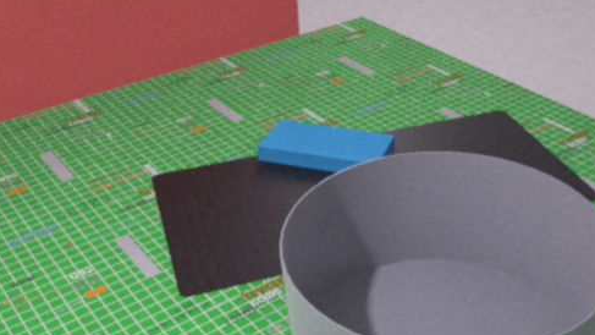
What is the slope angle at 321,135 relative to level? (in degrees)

0

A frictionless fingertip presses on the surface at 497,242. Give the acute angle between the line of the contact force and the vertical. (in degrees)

87

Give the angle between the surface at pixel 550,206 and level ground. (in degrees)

88

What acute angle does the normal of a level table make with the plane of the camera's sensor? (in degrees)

31

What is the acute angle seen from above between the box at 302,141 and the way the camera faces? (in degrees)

66

